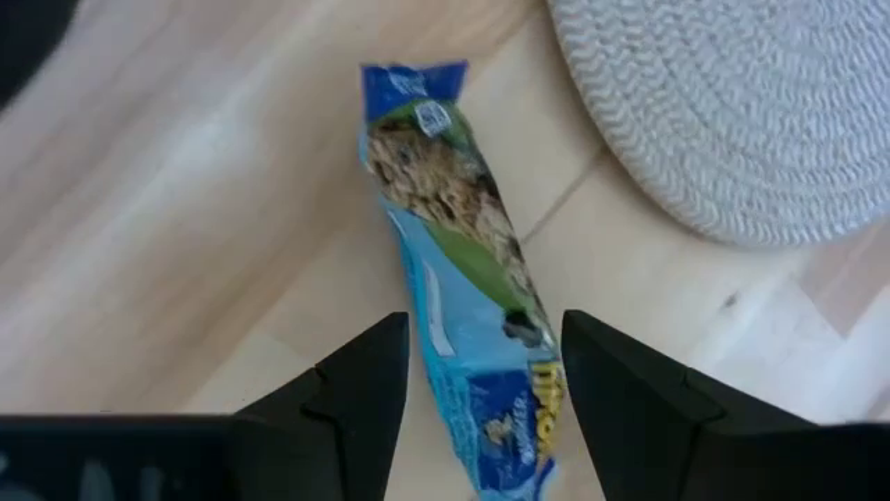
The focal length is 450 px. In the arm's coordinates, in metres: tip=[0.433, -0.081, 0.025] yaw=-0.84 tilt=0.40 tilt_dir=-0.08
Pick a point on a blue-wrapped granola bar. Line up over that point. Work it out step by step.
Blue-wrapped granola bar: pixel (466, 265)
Where the gripper would land: (476, 324)
Offset right in the image ≈ -0.002 m
Offset up in the image ≈ 0.015 m
Image right, in the arm's axes = (cos(yaw), sin(yaw)) = (cos(-0.84), sin(-0.84)) = (0.667, -0.745)
Image up, in the arm's axes = (-sin(yaw), cos(yaw)) = (0.745, 0.667)
Move = offset right × image right + offset up × image up = -0.002 × (0.667, -0.745) + 0.015 × (0.745, 0.667) = (0.010, 0.011) m
Target = tip + move = (0.433, -0.081) + (0.010, 0.011) = (0.443, -0.070) m
Distance to move = √(0.010² + 0.011²) = 0.015 m
Lined up before the move (within 0.02 m)? 0.015 < 0.02, so yes
